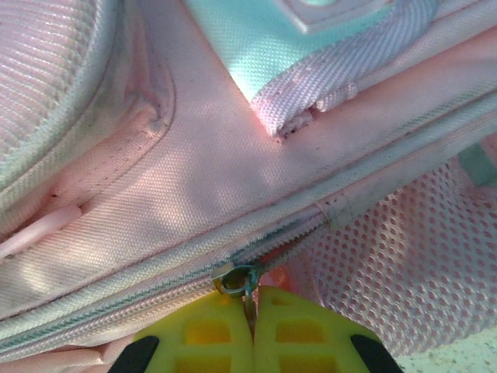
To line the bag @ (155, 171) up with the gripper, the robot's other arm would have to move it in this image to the right.
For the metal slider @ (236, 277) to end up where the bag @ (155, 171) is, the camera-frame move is 2.3 centimeters to the left, 2.9 centimeters up and 0.4 centimeters forward.
